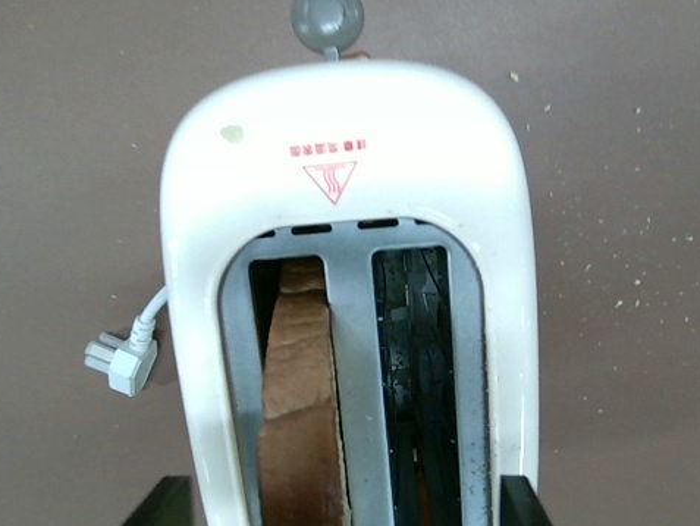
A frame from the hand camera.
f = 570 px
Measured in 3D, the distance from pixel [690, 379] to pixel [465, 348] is 25.2 cm.
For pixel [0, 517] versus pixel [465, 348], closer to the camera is pixel [465, 348].
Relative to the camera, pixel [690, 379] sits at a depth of 35.9 cm.
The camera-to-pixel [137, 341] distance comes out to 35.2 cm.
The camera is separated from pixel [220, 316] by 19.6 cm.
